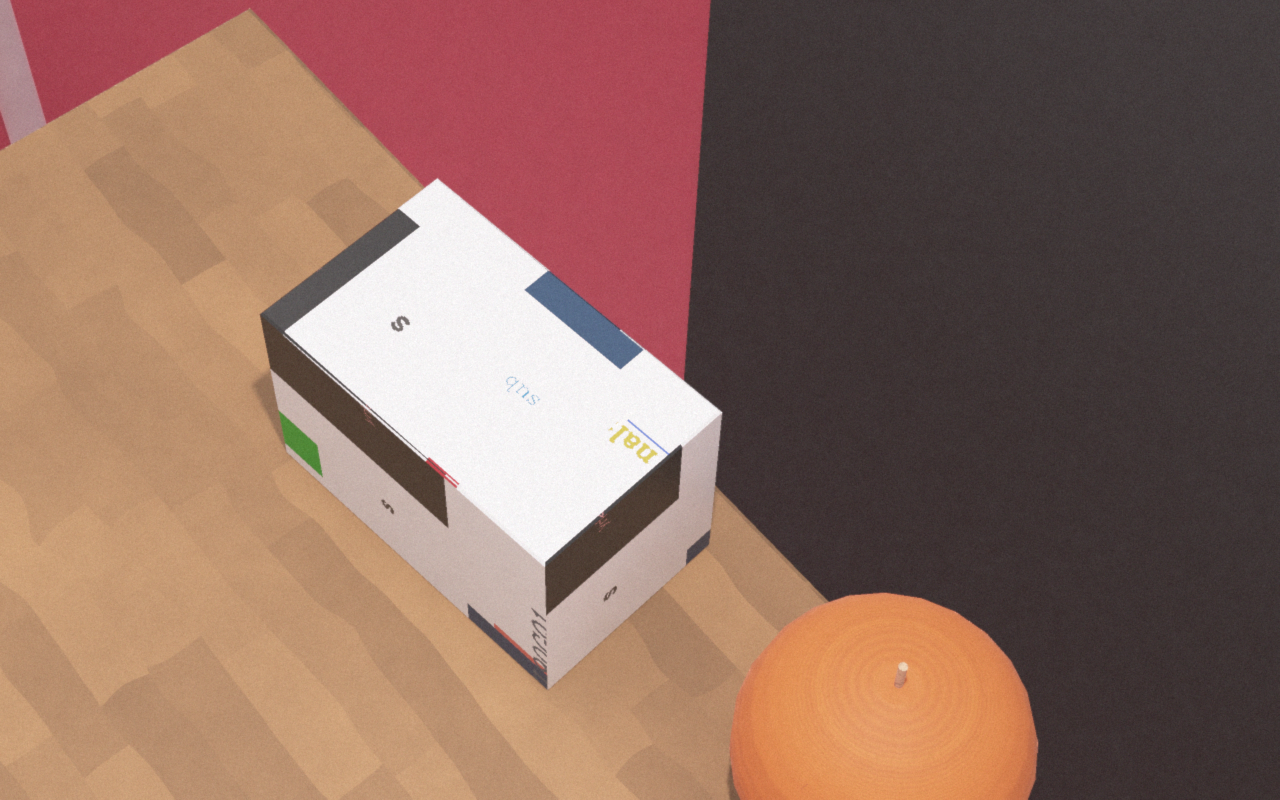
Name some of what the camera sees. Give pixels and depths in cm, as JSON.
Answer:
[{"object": "box", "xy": [494, 429], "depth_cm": 65.6}]

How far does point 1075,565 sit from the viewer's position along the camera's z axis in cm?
108.7

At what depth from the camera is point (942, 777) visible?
0.611 meters

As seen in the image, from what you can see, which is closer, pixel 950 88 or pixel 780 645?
pixel 780 645

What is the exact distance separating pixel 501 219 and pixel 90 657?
3.394 feet

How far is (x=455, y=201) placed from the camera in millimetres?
698

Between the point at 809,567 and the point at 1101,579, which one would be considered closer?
the point at 1101,579

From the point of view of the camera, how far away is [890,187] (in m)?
1.033

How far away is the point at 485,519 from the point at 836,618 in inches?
3.87

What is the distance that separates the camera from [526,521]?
0.641m

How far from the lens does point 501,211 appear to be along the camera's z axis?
67.58 inches

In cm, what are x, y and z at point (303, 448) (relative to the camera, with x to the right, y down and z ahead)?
(-10.3, 1.5, 72.5)

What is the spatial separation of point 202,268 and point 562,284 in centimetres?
15.4

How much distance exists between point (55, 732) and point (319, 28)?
46.57 inches

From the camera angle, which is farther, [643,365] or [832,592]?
[832,592]

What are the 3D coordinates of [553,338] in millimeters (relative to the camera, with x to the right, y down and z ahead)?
(-24, -17, 673)

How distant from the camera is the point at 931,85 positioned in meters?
0.962

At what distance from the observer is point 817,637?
632 mm
